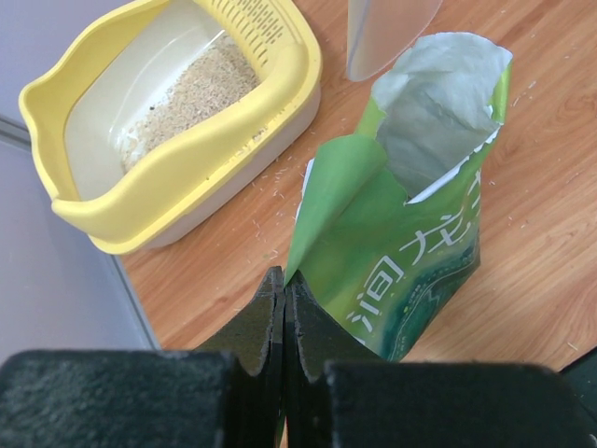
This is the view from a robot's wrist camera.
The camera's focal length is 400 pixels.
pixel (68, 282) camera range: 554mm.
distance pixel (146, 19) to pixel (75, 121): 180mm.
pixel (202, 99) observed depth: 551mm.
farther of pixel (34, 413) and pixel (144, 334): Pixel (144, 334).
